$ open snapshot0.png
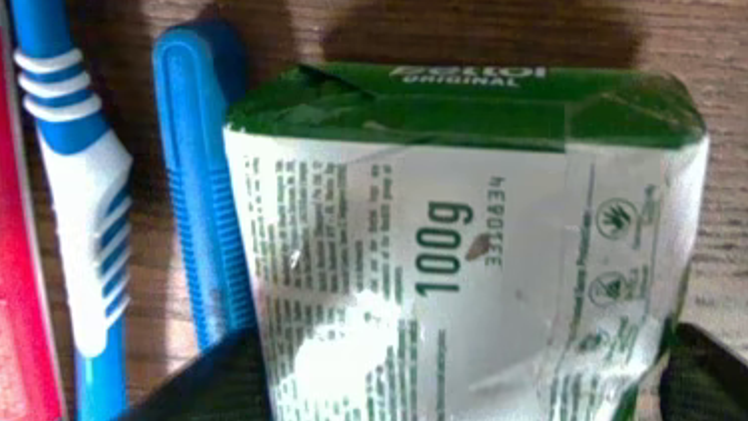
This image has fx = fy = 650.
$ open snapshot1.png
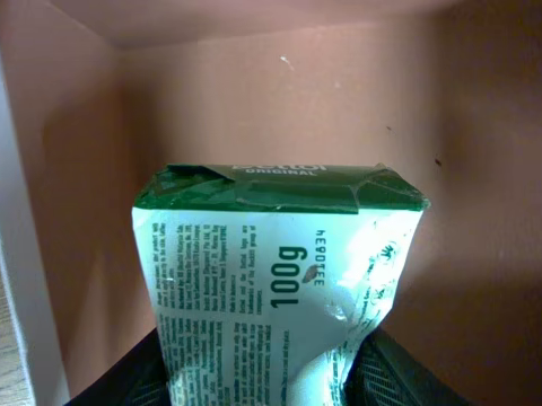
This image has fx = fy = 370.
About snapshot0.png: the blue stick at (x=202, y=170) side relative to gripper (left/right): Left
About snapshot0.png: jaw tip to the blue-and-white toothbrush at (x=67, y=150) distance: 6.6 cm
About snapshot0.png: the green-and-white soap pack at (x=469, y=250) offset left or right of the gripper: Right 0.1 cm
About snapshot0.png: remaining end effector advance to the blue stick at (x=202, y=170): 1.0 cm
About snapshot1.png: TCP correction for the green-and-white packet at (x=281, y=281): Right 0.3 cm and up 2.9 cm
